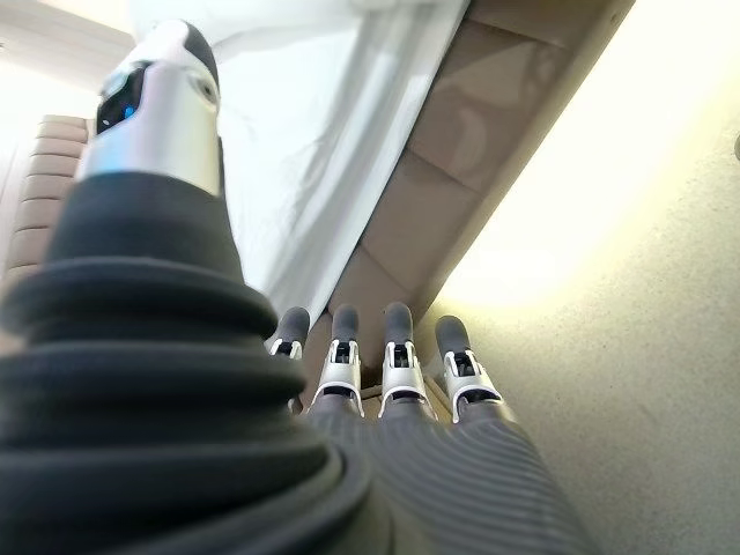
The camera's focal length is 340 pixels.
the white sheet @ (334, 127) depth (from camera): 56.7 centimeters
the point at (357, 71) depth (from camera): 52.2 centimeters
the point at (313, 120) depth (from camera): 56.5 centimeters
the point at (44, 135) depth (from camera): 103.5 centimeters
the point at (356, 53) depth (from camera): 50.6 centimeters
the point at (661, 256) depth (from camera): 49.3 centimeters
